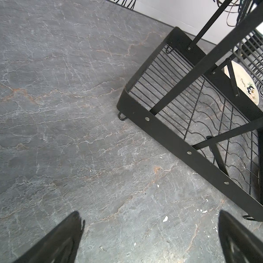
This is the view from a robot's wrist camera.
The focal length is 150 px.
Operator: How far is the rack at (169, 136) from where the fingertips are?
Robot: 17.4cm.
